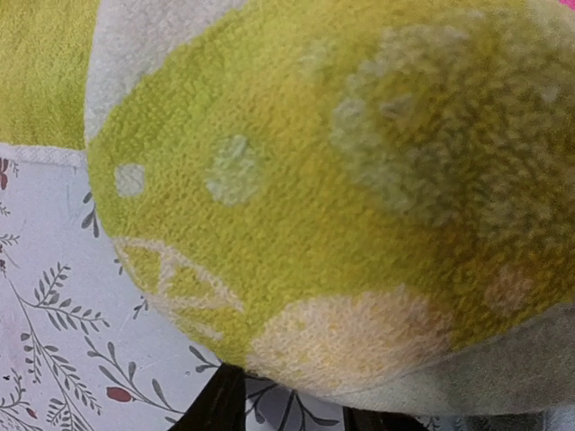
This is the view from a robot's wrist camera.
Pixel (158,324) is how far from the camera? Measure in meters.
The depth is 0.093 meters.

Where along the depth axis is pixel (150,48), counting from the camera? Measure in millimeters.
I'd say 49 millimeters.

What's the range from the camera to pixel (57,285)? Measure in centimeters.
About 8.9 centimeters.

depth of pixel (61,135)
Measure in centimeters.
I'd estimate 8.5 centimeters.

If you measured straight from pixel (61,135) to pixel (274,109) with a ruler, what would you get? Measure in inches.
Roughly 3.5 inches in a straight line.

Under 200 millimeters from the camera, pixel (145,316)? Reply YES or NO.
YES

